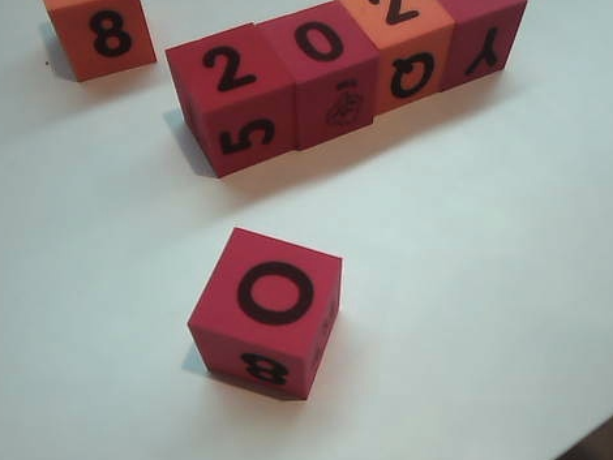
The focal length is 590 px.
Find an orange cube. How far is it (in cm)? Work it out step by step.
Location: (93, 3)
Edges: (54, 26), (139, 2)
Size in pixels = √((139 − 54)² + (26 − 2)²) = 88 px
True size ≈ 4.8 cm
Depth = focal length × true size / size in pixels = 590 × 4.8 / 88 = 32.2 cm
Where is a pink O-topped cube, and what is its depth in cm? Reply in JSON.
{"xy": [261, 322], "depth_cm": 23.9}
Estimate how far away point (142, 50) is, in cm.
36.5
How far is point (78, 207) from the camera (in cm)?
32.0
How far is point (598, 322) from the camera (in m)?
0.303
